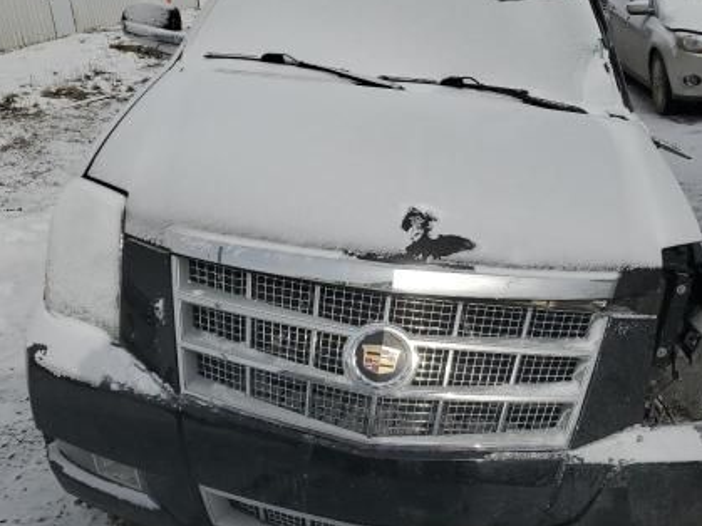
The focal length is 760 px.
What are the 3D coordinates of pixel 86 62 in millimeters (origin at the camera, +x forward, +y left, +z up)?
(11798, 4026, 3060)

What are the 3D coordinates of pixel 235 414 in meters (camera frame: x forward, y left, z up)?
(1.94, 0.29, -0.38)

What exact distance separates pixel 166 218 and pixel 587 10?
2.42 m

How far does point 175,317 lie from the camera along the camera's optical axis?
1.98 metres

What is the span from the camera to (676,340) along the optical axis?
6.87ft

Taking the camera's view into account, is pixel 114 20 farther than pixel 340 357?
Yes

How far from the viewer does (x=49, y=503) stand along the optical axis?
2.72 metres

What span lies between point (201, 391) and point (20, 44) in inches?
509

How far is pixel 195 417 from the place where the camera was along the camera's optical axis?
76.7 inches

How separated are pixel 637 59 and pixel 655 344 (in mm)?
7769

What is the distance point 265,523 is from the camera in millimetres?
2085

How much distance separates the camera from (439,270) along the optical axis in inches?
71.4

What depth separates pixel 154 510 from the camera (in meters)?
2.10

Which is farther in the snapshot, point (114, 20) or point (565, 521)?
point (114, 20)

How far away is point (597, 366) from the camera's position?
1.91 metres

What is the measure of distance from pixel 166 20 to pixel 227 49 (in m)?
0.97

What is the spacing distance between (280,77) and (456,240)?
3.82 feet

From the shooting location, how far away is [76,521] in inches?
103

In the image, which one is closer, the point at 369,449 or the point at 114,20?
the point at 369,449

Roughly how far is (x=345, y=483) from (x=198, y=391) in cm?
44

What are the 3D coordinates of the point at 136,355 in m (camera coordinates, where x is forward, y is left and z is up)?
(2.05, 0.56, -0.24)
